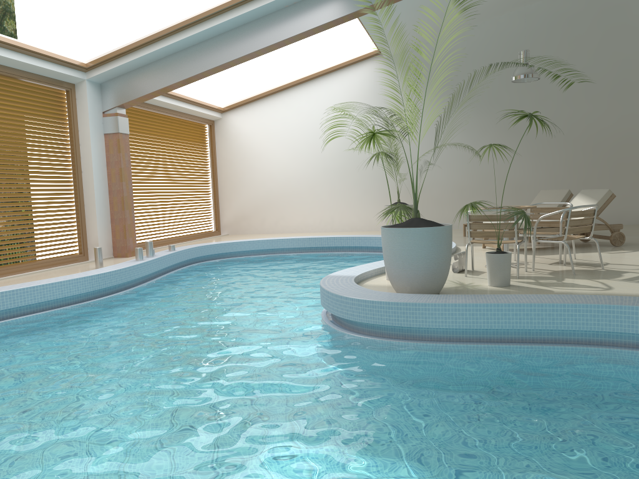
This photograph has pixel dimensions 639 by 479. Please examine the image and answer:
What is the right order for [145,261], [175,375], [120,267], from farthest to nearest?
[145,261] → [120,267] → [175,375]

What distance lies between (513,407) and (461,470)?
0.81 meters

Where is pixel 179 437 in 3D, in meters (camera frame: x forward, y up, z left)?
(2.89, -1.04, 0.73)

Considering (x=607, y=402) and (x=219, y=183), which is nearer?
(x=607, y=402)

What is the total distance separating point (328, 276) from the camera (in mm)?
6009

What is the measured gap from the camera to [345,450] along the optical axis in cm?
266

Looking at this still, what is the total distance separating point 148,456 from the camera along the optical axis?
2690 millimetres

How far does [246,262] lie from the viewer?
34.2ft

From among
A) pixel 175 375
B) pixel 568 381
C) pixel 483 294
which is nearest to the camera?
pixel 568 381

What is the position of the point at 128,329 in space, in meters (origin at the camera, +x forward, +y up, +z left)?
(5.42, -0.88, 1.87)

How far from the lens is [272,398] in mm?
3398

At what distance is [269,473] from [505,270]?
11.8 ft

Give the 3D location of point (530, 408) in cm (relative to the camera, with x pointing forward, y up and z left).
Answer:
(306, -94, -117)

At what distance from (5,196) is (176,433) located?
22.3 feet

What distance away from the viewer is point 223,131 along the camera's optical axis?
14.5 metres

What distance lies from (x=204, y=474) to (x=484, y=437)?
1.36 meters

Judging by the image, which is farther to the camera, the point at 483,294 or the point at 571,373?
the point at 483,294

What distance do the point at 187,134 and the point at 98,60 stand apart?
14.9 ft

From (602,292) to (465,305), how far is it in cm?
147

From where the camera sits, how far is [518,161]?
41.5 feet

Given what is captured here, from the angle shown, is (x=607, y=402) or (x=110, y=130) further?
(x=110, y=130)

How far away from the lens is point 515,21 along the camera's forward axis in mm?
12414

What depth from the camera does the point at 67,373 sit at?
4.07 m
